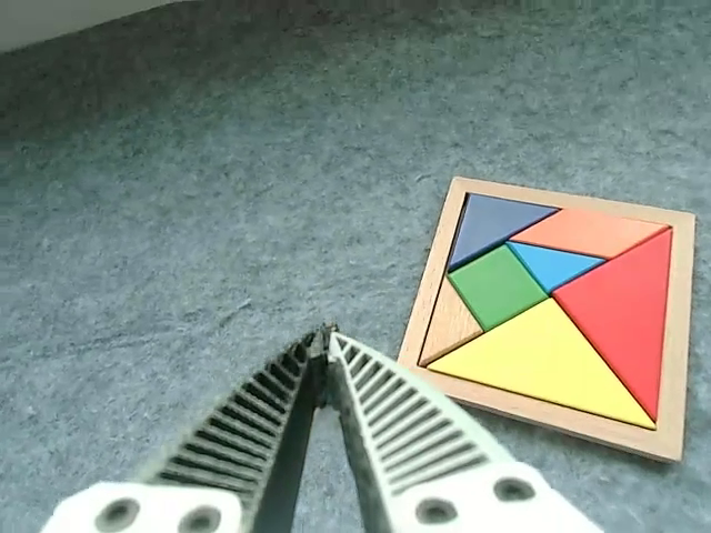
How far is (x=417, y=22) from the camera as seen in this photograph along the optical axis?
359mm

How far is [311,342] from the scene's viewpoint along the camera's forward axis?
0.12m

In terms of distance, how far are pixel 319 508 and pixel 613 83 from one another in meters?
0.29

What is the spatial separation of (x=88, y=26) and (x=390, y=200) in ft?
1.11

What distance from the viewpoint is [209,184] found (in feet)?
1.05

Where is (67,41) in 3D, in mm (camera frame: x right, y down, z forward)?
(-245, -192, 428)

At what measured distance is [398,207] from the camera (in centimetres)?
28.8

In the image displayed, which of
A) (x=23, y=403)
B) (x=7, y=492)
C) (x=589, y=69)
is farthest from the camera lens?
(x=589, y=69)

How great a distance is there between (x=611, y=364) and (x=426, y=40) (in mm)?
246

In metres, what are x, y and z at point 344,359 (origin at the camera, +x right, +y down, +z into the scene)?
(-0.002, 0.022, 0.118)

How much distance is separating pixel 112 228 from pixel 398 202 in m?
0.18

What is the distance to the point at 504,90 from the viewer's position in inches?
12.39

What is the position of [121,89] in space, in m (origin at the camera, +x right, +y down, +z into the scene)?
(-0.178, -0.135, 0.384)

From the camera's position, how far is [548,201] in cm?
26.2

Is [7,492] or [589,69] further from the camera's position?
[589,69]

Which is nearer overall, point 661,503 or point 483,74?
point 661,503

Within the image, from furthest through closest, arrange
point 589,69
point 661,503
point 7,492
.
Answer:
1. point 589,69
2. point 7,492
3. point 661,503

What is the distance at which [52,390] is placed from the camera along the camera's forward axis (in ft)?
0.90

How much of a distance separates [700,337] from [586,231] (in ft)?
0.22

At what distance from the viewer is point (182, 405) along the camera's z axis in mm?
255

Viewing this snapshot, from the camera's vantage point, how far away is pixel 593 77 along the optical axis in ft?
1.01

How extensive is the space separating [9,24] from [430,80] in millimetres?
371

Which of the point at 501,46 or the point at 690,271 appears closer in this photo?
the point at 690,271
